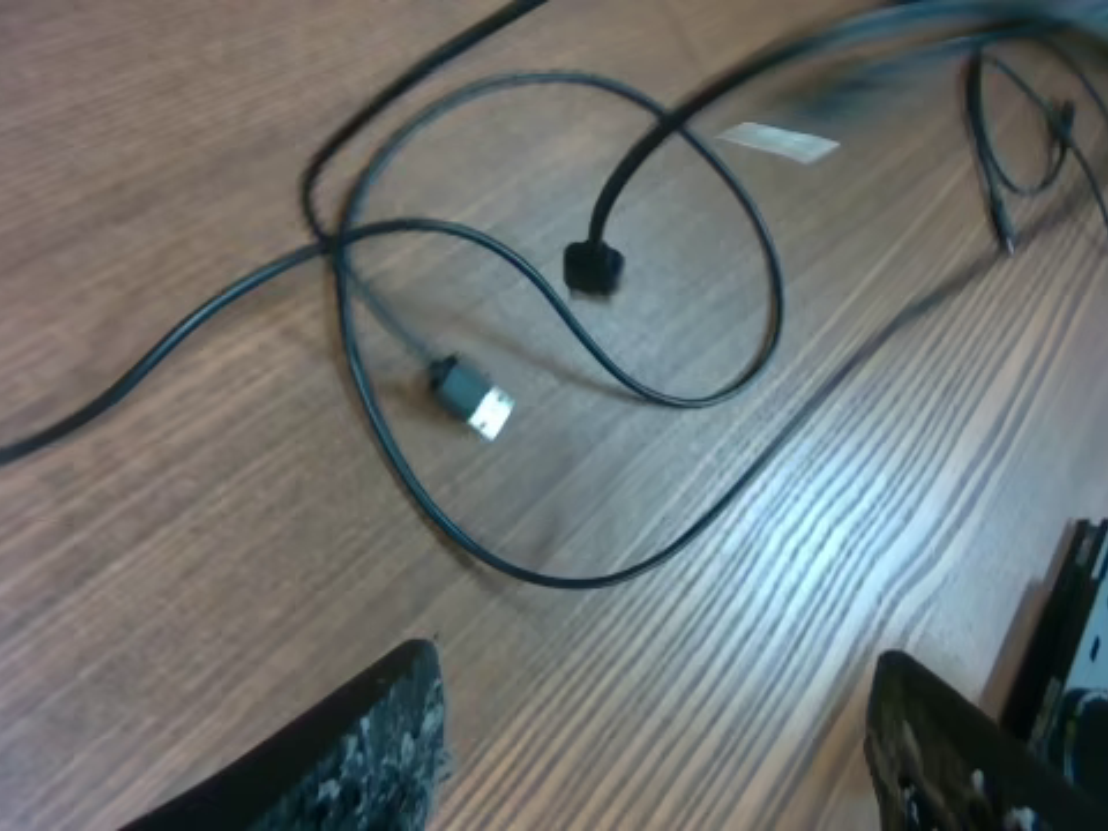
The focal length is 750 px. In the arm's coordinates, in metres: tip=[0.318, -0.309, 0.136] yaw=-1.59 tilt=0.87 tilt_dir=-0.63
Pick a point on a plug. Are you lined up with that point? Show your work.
Plug: at (476, 402)
Spot straight below the gripper: (370, 623)
Gap right in the picture ≈ 0.025 m
Gap up in the picture ≈ 0.069 m
Picture right, in the arm's axes = (cos(yaw), sin(yaw)) = (cos(-1.59), sin(-1.59)) = (-0.019, -1.000)
Picture up, in the arm's axes = (-sin(yaw), cos(yaw)) = (1.000, -0.019)
Move = gap right · picture right + gap up · picture up = 0.025 · (-0.019, -1.000) + 0.069 · (1.000, -0.019) = (0.069, -0.026) m
New position = tip + move = (0.318, -0.309) + (0.069, -0.026) = (0.387, -0.335) m
Distance to move = √(0.069² + (-0.026)²) = 0.074 m
Lined up (within 0.02 m)? 0.074 ≥ 0.02, so no
